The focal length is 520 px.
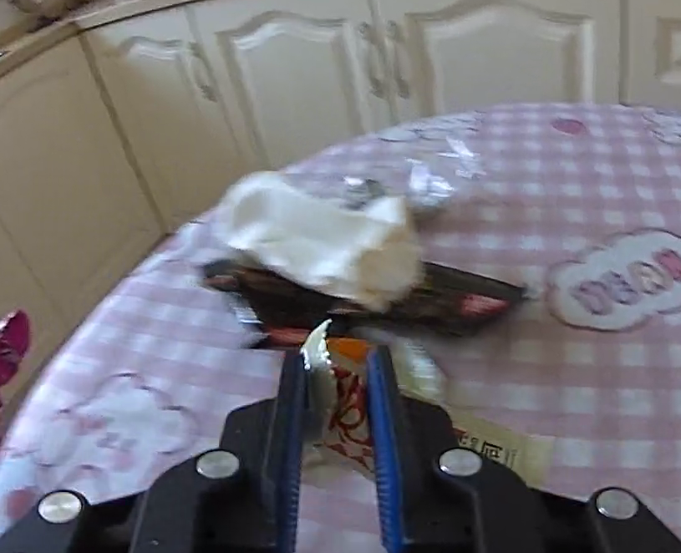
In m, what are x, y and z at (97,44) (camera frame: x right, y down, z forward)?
(-0.613, -0.573, 1.096)

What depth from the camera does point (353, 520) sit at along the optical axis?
0.174 metres

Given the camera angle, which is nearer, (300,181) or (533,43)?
(300,181)

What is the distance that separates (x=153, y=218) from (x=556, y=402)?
145.1 centimetres

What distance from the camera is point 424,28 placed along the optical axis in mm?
756

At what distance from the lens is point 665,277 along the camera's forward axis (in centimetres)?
22.0

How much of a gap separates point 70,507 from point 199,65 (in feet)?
3.612

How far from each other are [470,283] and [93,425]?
0.195 metres

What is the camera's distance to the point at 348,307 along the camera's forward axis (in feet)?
0.794

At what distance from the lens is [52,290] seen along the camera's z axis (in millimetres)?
1188

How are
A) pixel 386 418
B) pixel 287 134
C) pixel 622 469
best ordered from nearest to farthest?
pixel 386 418
pixel 622 469
pixel 287 134

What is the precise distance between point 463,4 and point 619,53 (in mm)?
253

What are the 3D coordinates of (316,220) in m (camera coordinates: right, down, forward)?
(-0.010, -0.024, 0.222)

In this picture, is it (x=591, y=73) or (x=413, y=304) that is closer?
(x=413, y=304)

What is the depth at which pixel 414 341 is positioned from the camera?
23.1cm

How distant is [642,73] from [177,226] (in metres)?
1.278

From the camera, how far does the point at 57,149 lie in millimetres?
1118

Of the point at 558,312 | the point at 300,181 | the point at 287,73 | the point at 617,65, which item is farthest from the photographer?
the point at 287,73

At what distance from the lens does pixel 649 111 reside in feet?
1.090

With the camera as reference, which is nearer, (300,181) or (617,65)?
(300,181)

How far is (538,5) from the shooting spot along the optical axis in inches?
25.42

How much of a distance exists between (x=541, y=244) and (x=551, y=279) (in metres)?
0.028

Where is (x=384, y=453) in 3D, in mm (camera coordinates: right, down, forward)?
(8, 31, 86)
